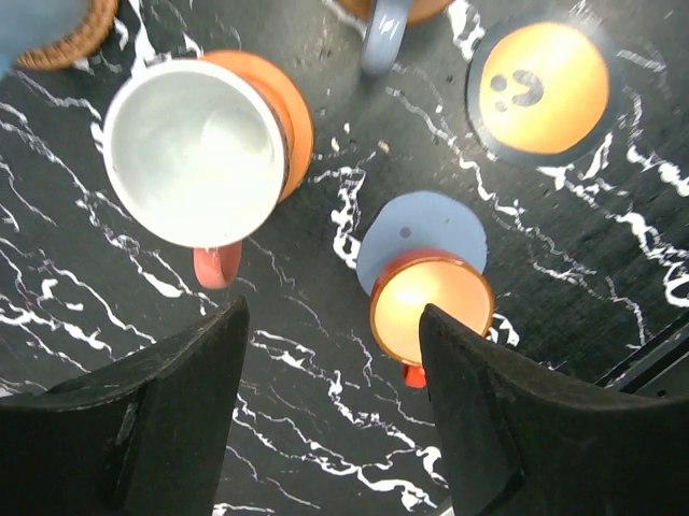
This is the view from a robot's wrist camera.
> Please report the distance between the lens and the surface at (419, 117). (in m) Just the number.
0.242
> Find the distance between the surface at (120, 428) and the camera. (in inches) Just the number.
2.5
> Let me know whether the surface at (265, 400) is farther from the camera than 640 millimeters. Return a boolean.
false
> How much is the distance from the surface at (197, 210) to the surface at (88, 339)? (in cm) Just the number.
17.1
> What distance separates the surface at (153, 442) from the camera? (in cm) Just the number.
7.6
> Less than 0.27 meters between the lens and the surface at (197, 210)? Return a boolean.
true
